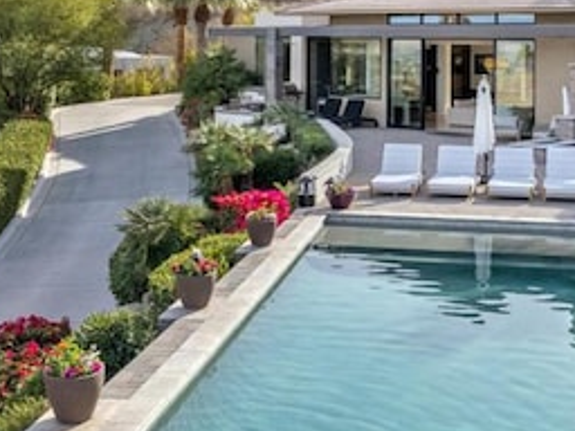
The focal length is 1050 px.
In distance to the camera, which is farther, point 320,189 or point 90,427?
point 320,189

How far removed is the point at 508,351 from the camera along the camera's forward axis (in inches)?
458

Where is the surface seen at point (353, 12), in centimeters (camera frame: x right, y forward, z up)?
(196, 3061, 601)

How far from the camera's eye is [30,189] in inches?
978

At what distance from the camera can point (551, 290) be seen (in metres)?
14.4

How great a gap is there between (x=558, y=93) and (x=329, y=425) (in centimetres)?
2043

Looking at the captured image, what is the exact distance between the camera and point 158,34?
7880 centimetres

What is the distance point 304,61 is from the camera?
3260 centimetres

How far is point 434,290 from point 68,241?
31.6ft

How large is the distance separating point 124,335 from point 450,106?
64.8 ft

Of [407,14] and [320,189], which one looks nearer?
[320,189]

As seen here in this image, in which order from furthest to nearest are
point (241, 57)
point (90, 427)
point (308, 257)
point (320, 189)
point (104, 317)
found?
point (241, 57) > point (320, 189) > point (308, 257) > point (104, 317) > point (90, 427)

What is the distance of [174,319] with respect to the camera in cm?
1238

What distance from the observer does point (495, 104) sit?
1148 inches

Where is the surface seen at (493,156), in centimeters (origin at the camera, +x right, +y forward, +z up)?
(453, 2280, 131)

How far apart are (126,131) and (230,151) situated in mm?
13842

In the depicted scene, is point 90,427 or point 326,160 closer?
point 90,427

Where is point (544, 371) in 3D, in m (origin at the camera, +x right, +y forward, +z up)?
(2.69, 10.89, -1.63)

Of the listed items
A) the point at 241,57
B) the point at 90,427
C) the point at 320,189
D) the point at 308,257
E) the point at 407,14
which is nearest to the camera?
the point at 90,427

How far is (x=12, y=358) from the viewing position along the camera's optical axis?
12.2 m

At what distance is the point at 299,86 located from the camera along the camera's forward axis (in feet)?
110

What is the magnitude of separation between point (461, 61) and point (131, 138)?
1051 centimetres

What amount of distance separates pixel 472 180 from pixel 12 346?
10318mm
